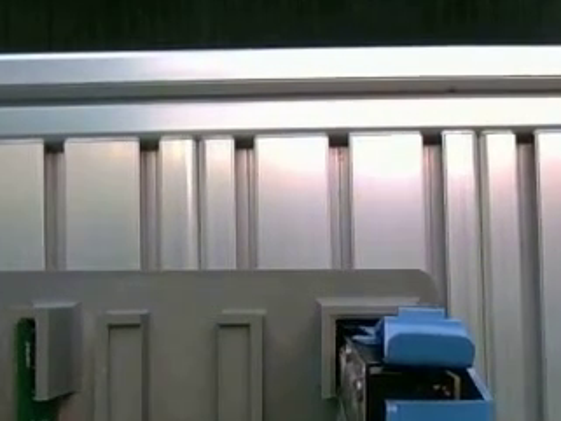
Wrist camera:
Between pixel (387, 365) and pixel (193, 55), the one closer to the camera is pixel (387, 365).
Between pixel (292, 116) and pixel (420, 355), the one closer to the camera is pixel (420, 355).
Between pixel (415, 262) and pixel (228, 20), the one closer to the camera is pixel (415, 262).
